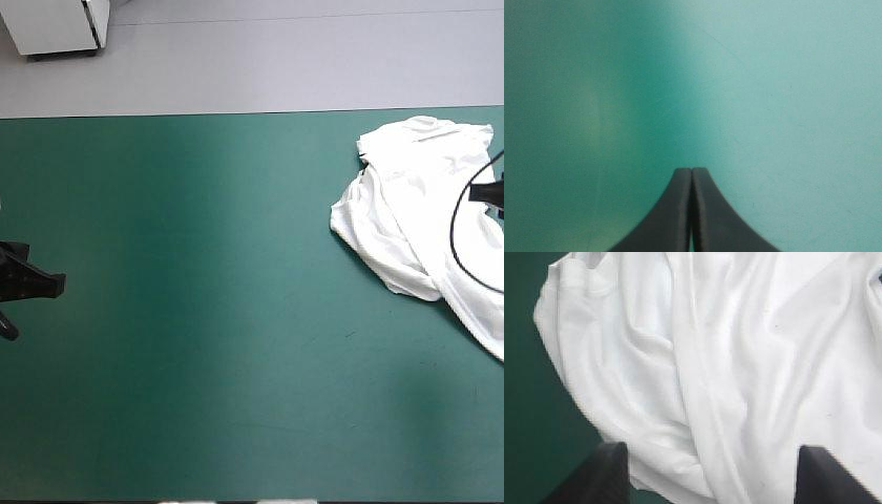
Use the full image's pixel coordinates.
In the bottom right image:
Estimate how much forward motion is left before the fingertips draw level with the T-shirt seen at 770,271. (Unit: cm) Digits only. 30.5
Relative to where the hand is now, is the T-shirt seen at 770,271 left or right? right
